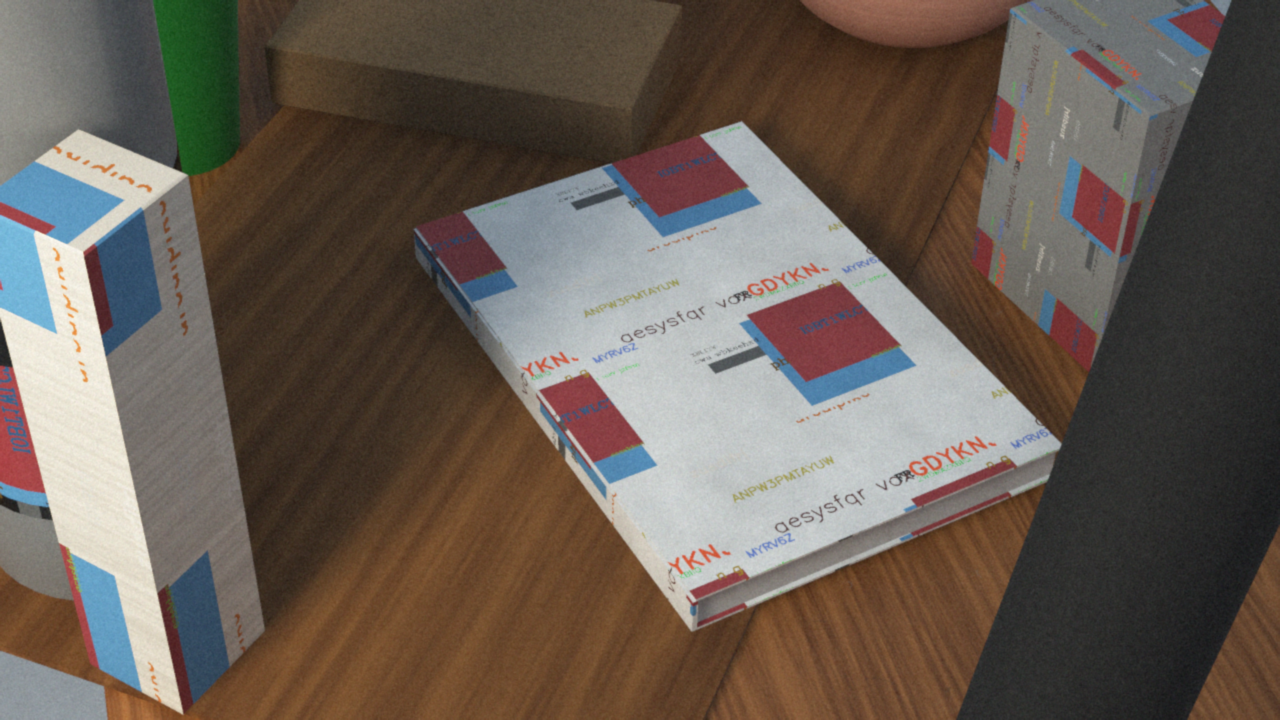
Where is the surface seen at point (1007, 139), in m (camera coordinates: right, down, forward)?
(0.142, -0.085, 0.804)

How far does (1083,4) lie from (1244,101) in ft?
1.454

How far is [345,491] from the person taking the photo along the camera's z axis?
2.472 ft

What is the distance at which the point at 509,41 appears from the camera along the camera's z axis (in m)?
0.914

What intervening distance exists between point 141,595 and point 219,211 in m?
0.268

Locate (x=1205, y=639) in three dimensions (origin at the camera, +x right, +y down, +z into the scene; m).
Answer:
(0.110, 0.055, 0.406)

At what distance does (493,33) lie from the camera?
3.015 ft

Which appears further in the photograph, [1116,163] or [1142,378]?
[1116,163]

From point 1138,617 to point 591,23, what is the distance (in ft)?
1.888

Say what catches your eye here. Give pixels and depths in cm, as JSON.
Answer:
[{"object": "book", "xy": [730, 369], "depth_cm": 78.1}]

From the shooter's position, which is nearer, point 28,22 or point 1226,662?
point 28,22

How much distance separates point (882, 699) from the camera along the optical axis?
0.690 m

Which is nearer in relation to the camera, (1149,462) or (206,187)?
(1149,462)

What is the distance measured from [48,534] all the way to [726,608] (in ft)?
0.751

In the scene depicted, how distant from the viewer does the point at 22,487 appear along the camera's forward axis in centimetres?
67.9

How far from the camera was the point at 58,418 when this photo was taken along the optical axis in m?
0.606

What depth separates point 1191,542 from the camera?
0.387m

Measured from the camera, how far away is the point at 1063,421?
78.9 cm
